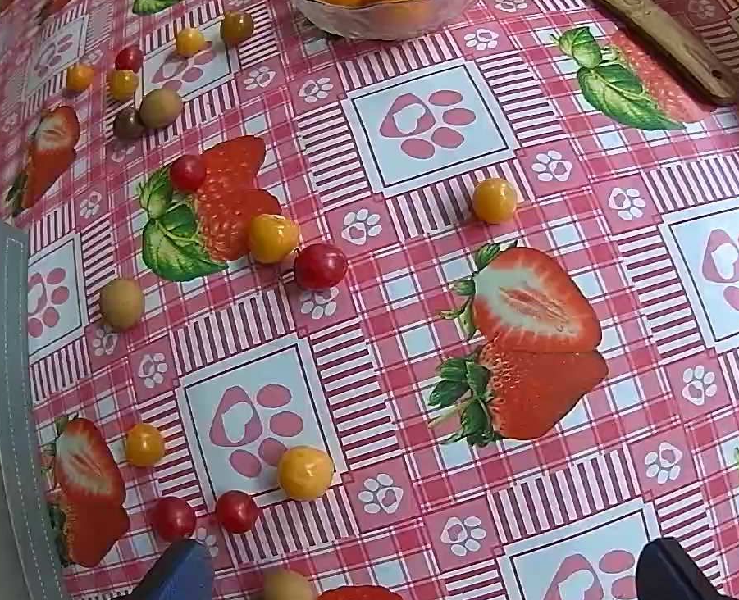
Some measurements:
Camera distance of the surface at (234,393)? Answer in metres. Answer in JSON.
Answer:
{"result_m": 0.239}
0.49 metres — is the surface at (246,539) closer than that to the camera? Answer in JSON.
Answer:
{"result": true}
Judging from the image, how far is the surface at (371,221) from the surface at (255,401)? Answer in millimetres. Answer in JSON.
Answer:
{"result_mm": 103}
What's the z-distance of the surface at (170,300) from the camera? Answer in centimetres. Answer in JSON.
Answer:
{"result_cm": 25.9}
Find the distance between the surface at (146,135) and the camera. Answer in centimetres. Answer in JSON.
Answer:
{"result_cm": 29.5}
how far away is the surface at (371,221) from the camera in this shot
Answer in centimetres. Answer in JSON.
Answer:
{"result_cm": 24.6}
